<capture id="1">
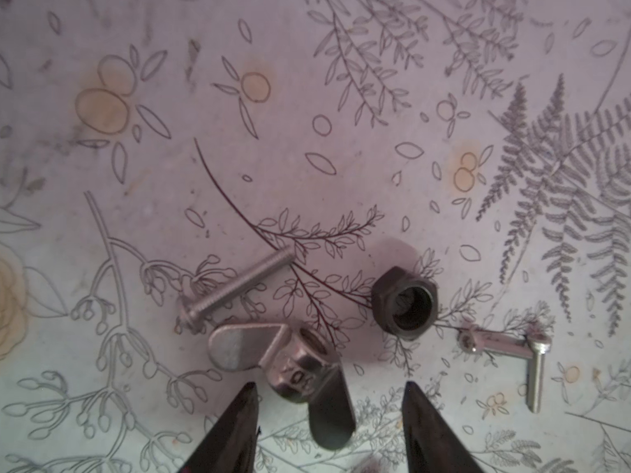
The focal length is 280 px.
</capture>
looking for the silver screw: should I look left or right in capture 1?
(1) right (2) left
2

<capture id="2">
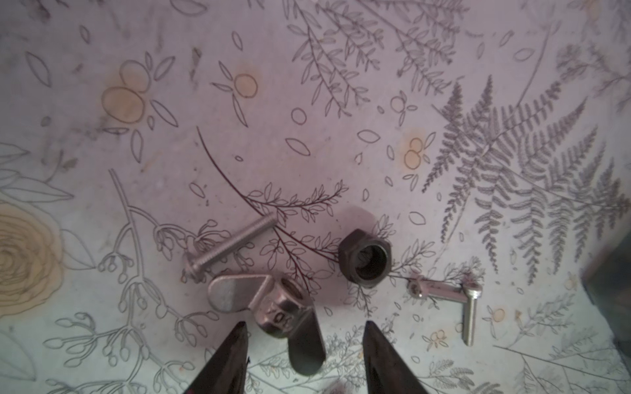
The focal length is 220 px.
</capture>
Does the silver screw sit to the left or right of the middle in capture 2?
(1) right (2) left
2

